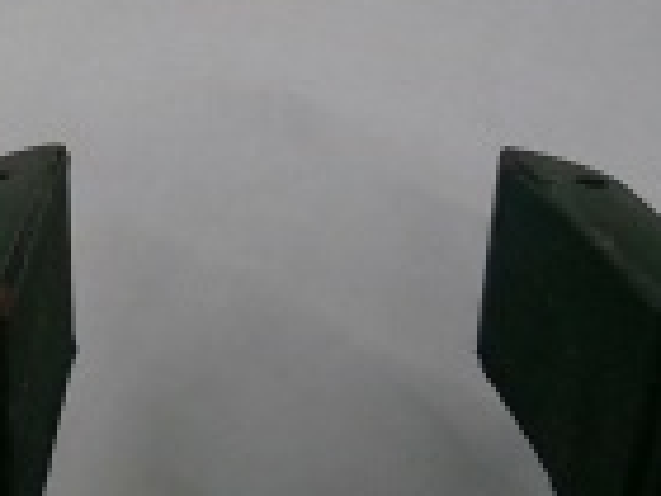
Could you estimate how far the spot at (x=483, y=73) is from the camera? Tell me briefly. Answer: Around 14.9 cm.
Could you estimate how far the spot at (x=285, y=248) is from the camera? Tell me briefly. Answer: Around 13.3 cm.
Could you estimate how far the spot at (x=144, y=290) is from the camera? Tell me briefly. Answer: Around 12.9 cm.
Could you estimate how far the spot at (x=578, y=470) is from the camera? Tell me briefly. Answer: Around 8.5 cm.
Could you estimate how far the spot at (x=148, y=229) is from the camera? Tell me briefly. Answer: Around 13.3 cm.
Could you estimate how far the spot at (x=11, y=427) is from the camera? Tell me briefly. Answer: Around 7.2 cm.
